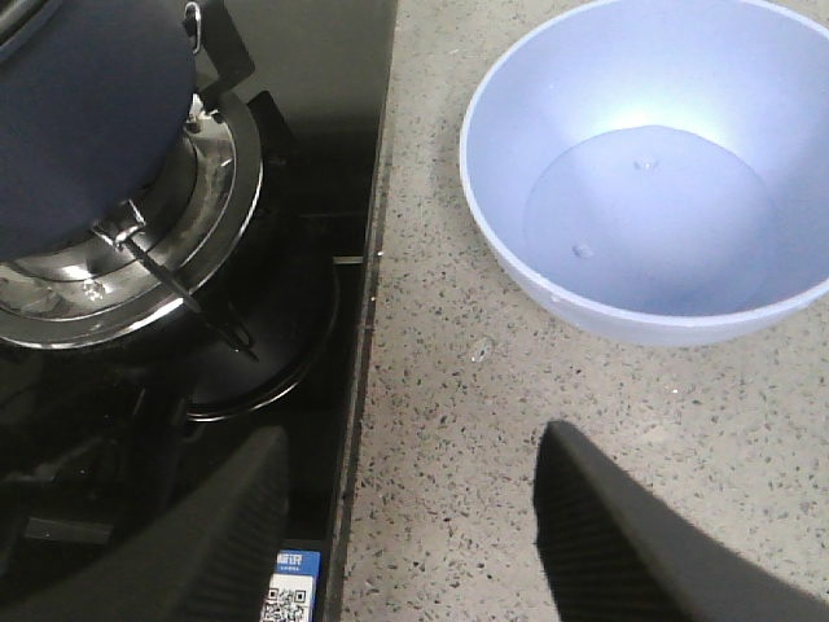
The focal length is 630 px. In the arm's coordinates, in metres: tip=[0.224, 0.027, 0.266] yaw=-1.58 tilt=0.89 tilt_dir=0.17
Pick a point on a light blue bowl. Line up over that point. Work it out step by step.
Light blue bowl: at (647, 169)
Where the gripper would land: (505, 563)
Offset right in the image: about 0.082 m
Offset up in the image: about 0.163 m
Image right, in the arm's axes = (cos(yaw), sin(yaw)) = (cos(-1.58), sin(-1.58)) = (-0.009, -1.000)
Image up, in the arm's axes = (-sin(yaw), cos(yaw)) = (1.000, -0.009)
Move = offset right * image right + offset up * image up = 0.082 * (-0.009, -1.000) + 0.163 * (1.000, -0.009) = (0.162, -0.083) m
Target = tip + move = (0.224, 0.027) + (0.162, -0.083) = (0.386, -0.056) m
Distance to move = sqrt(0.162^2 + (-0.083)^2) = 0.182 m
Lined up before the move (within 0.02 m)? 0.182 >= 0.02, so no
